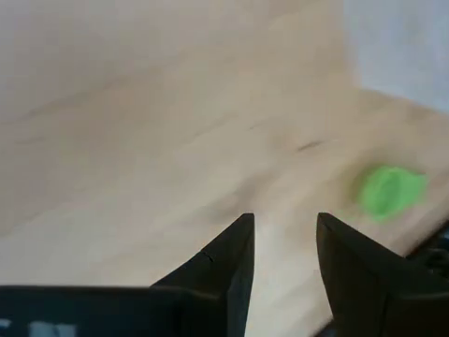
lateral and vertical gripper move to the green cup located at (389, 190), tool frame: right by 13.1 centimetres; down by 7.3 centimetres
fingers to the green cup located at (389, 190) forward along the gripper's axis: 20.0 centimetres
